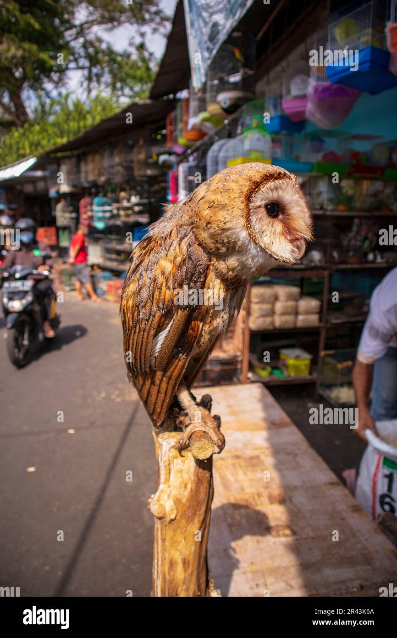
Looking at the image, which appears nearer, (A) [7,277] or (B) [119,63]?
(A) [7,277]

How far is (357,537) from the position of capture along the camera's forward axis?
7.52ft

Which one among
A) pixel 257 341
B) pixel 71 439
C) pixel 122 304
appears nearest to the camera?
pixel 122 304

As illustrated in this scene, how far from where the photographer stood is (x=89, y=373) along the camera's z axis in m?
6.24

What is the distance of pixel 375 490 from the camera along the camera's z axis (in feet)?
9.18

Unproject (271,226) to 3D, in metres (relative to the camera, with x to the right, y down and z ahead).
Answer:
(0.27, -0.33, 1.40)

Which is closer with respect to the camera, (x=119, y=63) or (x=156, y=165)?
(x=156, y=165)

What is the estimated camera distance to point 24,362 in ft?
20.9

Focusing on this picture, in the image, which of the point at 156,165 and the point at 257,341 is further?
the point at 156,165

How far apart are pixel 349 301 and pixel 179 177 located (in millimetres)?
3482

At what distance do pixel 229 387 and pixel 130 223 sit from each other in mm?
7400

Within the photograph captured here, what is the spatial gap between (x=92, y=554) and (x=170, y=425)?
66.5 inches

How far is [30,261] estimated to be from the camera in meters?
6.45

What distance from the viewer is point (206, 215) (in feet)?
4.80

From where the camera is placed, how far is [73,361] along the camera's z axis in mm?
6688

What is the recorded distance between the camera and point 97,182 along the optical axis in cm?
1152

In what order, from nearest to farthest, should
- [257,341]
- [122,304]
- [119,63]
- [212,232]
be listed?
[212,232]
[122,304]
[257,341]
[119,63]

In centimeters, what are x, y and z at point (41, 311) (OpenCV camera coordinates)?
(-274, -12, 672)

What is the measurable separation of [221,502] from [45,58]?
1887cm

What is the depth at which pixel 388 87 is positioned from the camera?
2.62m

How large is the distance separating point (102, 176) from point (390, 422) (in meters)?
10.9

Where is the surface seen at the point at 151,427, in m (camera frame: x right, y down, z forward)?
(-0.58, 1.34, 4.74)

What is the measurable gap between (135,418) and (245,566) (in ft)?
9.71
